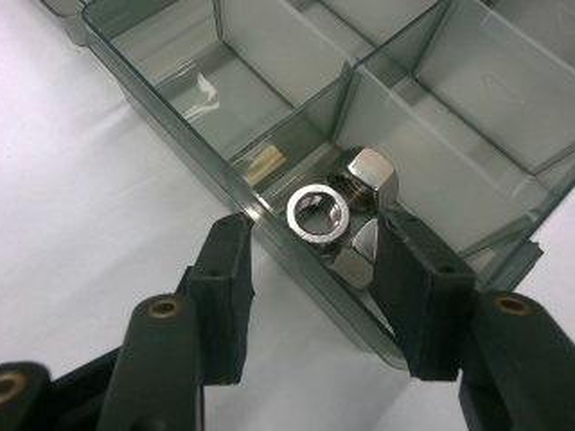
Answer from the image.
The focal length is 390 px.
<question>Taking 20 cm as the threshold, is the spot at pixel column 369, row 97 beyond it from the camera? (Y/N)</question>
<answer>N.</answer>
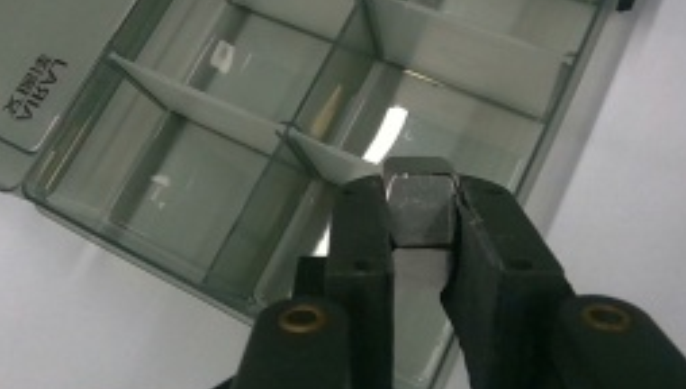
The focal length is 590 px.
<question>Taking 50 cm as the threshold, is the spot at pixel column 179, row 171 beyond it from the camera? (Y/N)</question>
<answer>N.</answer>
